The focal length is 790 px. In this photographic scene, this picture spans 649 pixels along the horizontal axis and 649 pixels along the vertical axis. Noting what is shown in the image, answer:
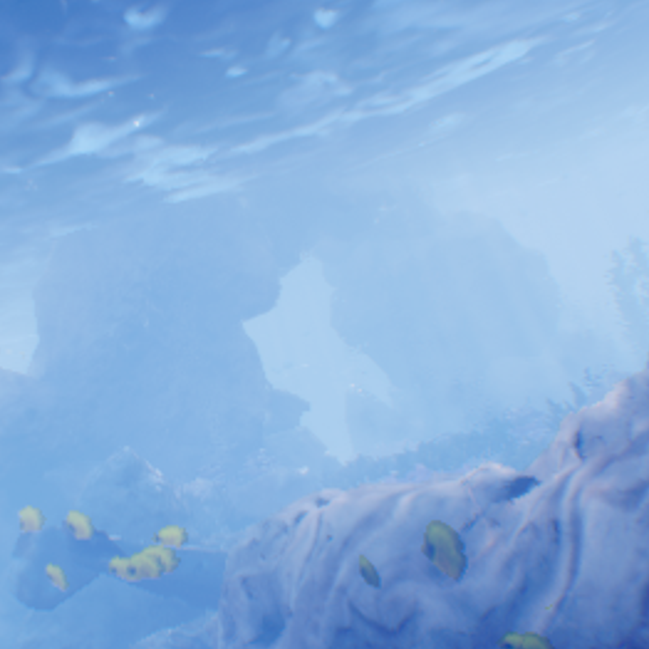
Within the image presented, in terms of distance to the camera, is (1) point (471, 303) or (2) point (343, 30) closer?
(2) point (343, 30)

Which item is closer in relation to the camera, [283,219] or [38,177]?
[38,177]

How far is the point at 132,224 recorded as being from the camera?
28202mm

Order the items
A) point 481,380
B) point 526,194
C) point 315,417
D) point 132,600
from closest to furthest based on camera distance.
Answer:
point 132,600 < point 481,380 < point 315,417 < point 526,194

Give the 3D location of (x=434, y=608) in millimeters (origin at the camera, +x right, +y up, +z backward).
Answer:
(1147, -3179, -9119)

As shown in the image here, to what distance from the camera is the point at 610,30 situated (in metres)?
25.9

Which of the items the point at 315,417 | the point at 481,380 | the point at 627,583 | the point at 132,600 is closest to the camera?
the point at 627,583

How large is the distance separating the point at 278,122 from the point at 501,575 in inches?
661

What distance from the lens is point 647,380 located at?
29.6ft

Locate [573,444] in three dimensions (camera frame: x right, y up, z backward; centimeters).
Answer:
(261, -134, -934)

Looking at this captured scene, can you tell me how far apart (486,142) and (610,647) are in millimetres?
33120

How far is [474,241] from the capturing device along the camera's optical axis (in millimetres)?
40465

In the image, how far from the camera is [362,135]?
92.8 ft

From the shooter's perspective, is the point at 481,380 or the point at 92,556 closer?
the point at 92,556

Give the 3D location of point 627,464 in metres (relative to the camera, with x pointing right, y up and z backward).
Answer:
(2.79, -1.36, -8.25)

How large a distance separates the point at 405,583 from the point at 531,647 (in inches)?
76.1

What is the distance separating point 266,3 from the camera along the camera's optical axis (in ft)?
48.8

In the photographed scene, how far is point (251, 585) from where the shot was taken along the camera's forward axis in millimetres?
12138

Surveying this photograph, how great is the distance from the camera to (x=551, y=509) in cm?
871

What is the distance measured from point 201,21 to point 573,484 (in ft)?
34.2

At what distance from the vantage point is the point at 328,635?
10046 mm

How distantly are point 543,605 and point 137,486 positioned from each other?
47.7 feet

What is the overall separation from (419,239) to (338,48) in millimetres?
22435
